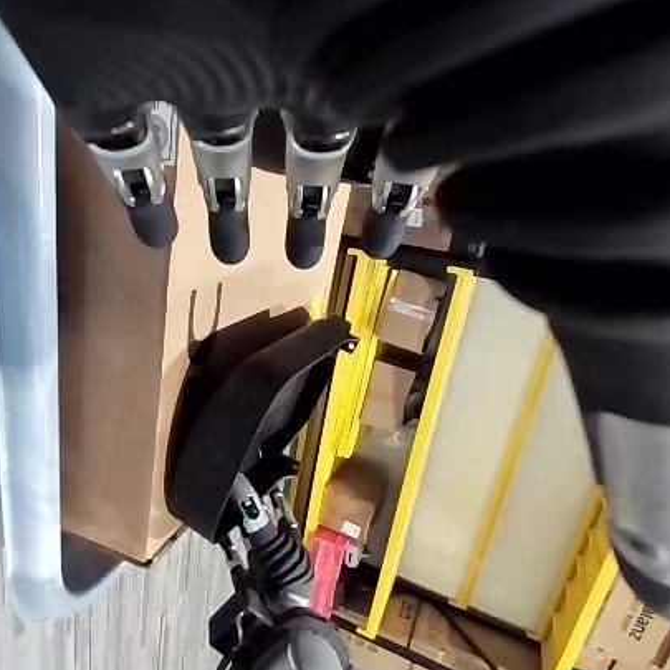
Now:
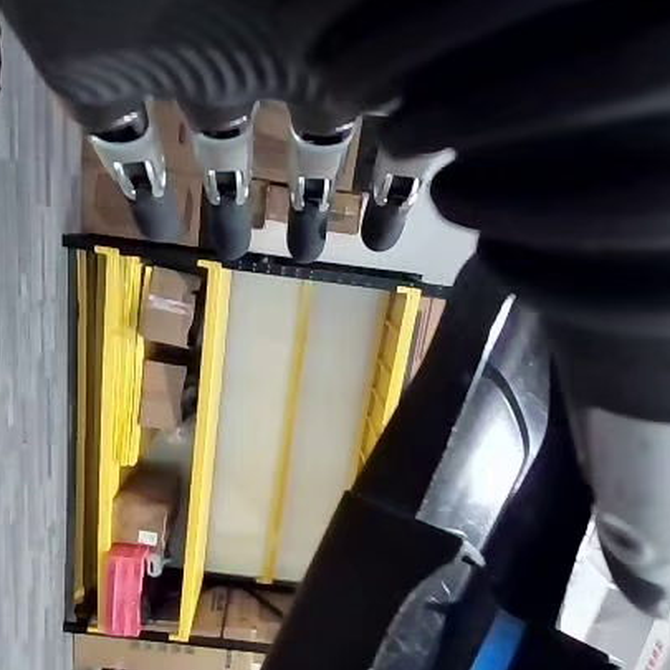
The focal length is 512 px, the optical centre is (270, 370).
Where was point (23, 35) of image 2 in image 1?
on the gripper
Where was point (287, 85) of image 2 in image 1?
on the gripper
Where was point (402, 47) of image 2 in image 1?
on the gripper
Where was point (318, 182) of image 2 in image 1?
on the gripper
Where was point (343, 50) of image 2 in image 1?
on the gripper
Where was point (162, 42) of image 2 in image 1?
on the gripper
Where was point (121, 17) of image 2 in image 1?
on the gripper
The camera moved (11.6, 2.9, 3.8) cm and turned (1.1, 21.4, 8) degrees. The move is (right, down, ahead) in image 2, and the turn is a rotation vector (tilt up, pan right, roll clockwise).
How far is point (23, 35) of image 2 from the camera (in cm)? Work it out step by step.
Same point in image 1: it moves with the camera, so can't triangulate
Depth ≈ 8.1 cm
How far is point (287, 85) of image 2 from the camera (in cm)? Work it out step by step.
Same point in image 1: it moves with the camera, so can't triangulate
Depth ≈ 8.4 cm
